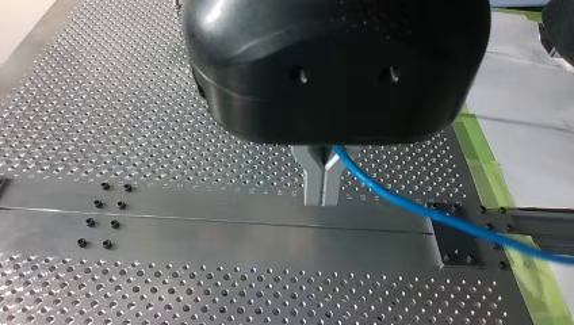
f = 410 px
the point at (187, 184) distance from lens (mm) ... 577
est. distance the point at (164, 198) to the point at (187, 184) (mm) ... 37
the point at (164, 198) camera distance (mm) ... 556
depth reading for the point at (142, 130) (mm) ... 640
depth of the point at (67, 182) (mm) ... 561
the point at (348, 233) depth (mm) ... 544
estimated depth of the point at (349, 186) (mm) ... 601
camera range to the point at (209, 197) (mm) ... 565
